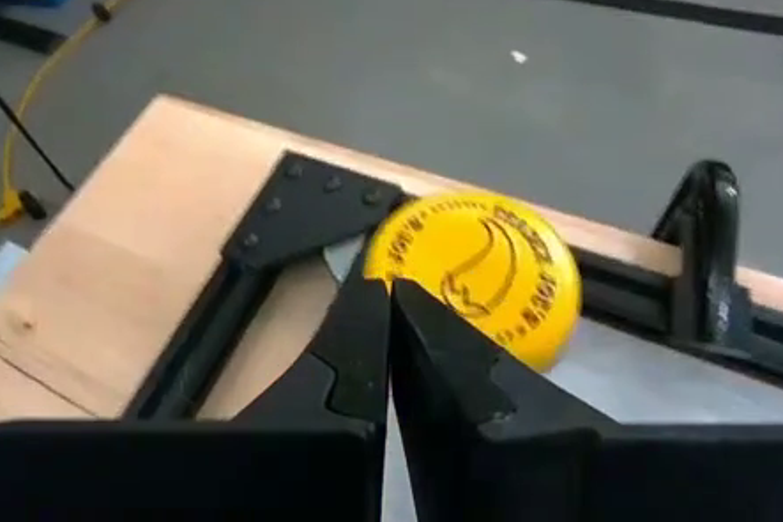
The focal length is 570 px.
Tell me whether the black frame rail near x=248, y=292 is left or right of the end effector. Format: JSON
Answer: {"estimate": "left"}
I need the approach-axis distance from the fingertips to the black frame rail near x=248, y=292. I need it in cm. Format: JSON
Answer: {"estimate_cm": 12.1}
